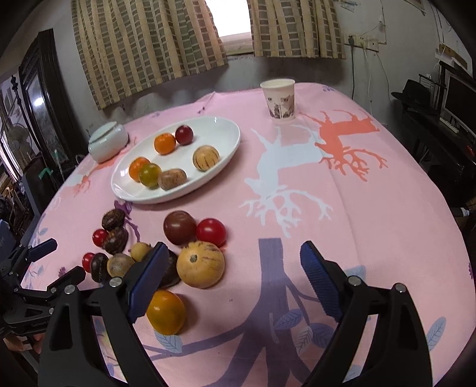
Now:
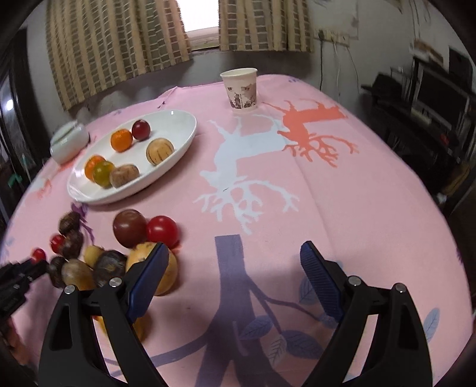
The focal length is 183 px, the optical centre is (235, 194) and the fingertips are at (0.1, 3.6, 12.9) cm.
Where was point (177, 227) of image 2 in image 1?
[225, 229]
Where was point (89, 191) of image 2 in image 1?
[133, 190]
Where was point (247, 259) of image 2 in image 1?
[286, 259]
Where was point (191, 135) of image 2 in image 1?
[236, 145]
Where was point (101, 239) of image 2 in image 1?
[147, 236]
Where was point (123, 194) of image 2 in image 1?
[172, 196]
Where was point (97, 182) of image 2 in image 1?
[143, 183]
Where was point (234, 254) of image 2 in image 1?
[275, 255]
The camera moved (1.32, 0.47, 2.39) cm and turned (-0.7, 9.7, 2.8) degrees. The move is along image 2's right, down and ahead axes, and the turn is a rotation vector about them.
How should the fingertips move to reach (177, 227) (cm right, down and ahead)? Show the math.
Same point in image 1: (225, 229)
Lens distortion: too large to triangulate
Depth by eye: about 16.2 cm
Right of the camera: about -5.4 cm
Down from the camera: about 3.1 cm
Offset = (right, down, depth) - fingertips = (-5.4, 3.1, 16.2) - (0.1, 3.6, 12.9) = (-5.5, -0.5, 3.3) cm
Would closing now pinch that exact spot? no
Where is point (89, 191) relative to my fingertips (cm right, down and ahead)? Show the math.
Same point in image 1: (133, 190)
Lens distortion: too large to triangulate
Depth by eye: about 22.6 cm
Right of the camera: about -23.5 cm
Down from the camera: about -0.5 cm
Offset = (right, down, depth) - fingertips = (-23.5, -0.5, 22.6) - (0.1, 3.6, 12.9) = (-23.6, -4.1, 9.7) cm
Would closing now pinch that exact spot? no
